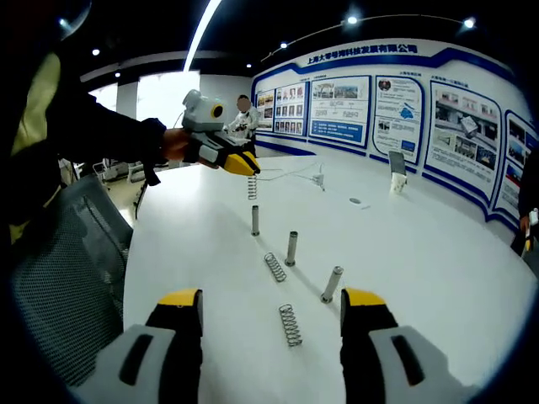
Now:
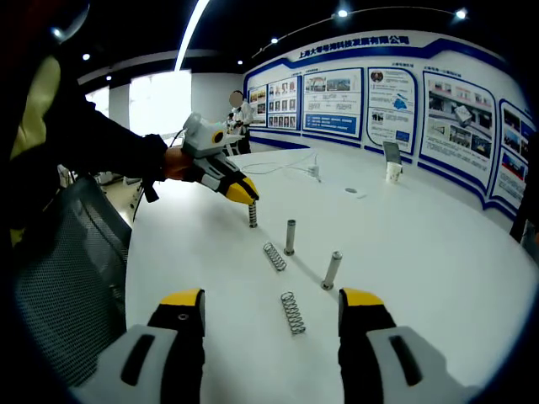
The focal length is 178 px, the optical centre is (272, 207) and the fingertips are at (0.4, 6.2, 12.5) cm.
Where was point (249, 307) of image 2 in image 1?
[247, 317]
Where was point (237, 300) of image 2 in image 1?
[235, 309]
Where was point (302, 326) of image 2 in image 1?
[299, 338]
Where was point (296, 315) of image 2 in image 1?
[294, 327]
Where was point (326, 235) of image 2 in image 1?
[328, 247]
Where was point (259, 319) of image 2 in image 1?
[257, 329]
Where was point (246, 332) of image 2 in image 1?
[243, 341]
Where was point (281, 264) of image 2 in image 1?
[281, 276]
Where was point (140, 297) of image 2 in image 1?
[139, 299]
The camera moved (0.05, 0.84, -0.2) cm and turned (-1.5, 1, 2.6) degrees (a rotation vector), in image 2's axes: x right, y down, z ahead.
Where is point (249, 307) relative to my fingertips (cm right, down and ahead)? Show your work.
Match in image 1: (247, 317)
Lens distortion: too large to triangulate
Estimated depth ≈ 18.2 cm
Right of the camera ≈ -2.7 cm
Down from the camera ≈ 11.6 cm
Offset = (right, down, depth) − fingertips = (-2.7, 11.6, 18.2) − (0.4, 6.2, 12.5) = (-3.1, 5.4, 5.7) cm
Is that point where the fingertips would close? no
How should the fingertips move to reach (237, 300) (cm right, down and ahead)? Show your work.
Match in image 1: (235, 309)
Lens distortion: too large to triangulate
Estimated depth ≈ 19.0 cm
Right of the camera ≈ -4.3 cm
Down from the camera ≈ 11.2 cm
Offset = (right, down, depth) − fingertips = (-4.3, 11.2, 19.0) − (0.4, 6.2, 12.5) = (-4.7, 5.0, 6.5) cm
Is that point where the fingertips would close? no
